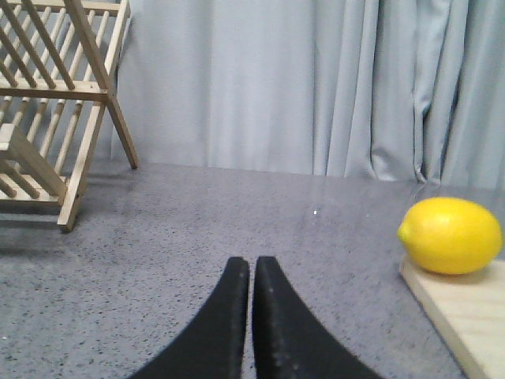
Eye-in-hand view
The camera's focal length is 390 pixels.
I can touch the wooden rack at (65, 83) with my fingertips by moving 22.0 cm to the left, 0.8 cm up and 38.8 cm forward.
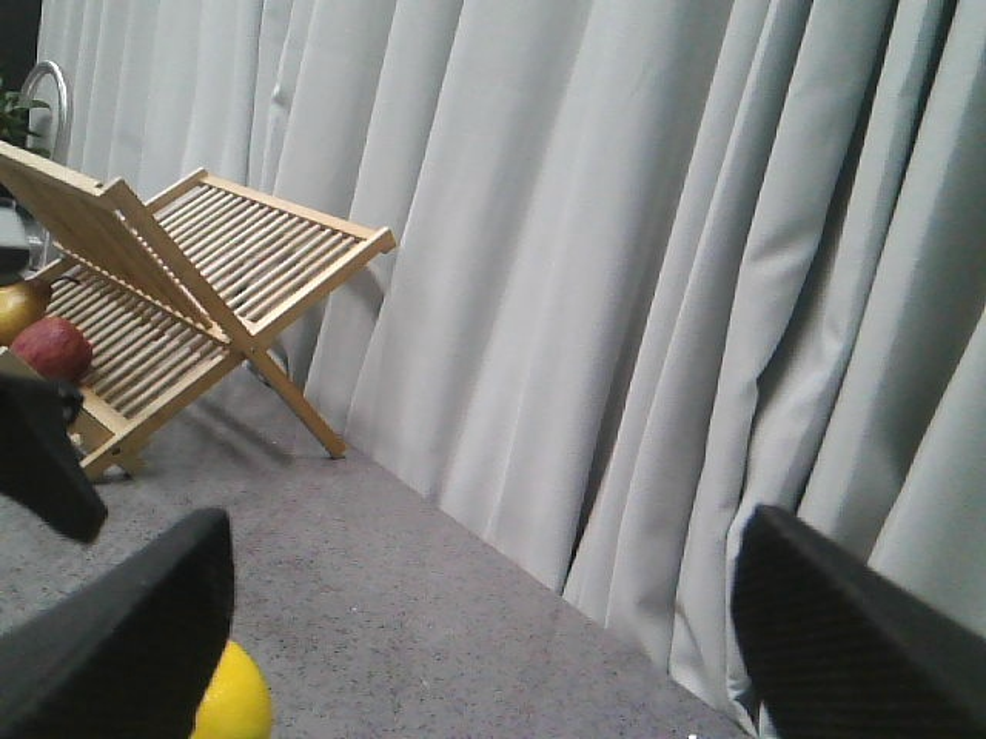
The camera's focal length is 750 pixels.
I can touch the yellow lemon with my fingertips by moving 12.2 cm to the left, 21.3 cm down and 17.9 cm forward.
